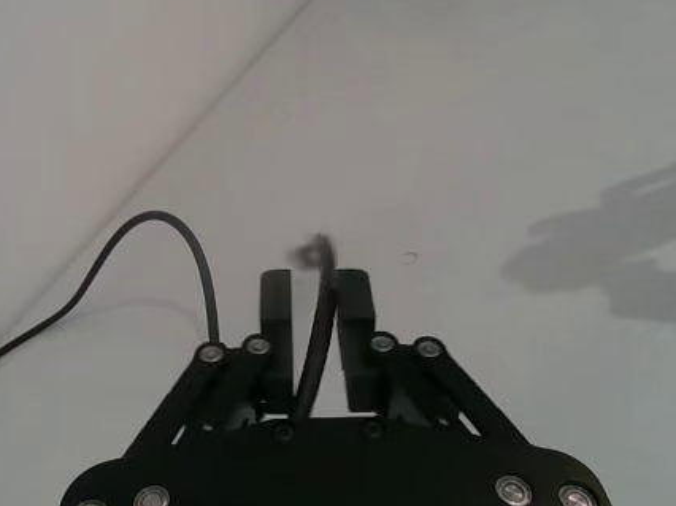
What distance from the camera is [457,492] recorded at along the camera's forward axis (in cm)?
10.6

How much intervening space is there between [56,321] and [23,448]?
0.317 ft

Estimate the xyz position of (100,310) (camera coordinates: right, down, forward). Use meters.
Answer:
(-0.147, 0.035, 0.380)

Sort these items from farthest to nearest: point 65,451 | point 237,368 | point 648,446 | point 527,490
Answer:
point 65,451, point 648,446, point 237,368, point 527,490

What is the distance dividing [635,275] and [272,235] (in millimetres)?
200

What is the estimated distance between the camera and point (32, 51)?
393 mm

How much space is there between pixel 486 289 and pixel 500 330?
0.03 metres

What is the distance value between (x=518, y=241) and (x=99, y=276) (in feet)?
0.87

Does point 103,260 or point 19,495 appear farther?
point 103,260

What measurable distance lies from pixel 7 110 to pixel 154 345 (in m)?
0.18

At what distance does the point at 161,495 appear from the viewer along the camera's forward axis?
0.10 metres

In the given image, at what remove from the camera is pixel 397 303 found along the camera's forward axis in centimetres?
30.5

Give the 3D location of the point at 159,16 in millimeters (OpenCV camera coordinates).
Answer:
(-147, -195, 496)

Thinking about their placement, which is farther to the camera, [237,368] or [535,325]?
[535,325]

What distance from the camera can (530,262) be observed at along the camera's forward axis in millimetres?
305

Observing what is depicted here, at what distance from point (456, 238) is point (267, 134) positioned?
0.719 feet

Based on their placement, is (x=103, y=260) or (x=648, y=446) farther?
(x=103, y=260)

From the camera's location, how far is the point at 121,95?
0.46 m

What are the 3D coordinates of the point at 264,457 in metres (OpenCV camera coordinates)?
(-0.013, 0.035, 0.110)

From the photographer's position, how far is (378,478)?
107mm

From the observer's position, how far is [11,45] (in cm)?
37.9

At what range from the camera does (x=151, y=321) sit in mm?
357

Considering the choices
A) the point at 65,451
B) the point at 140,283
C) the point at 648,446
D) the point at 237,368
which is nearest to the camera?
the point at 237,368
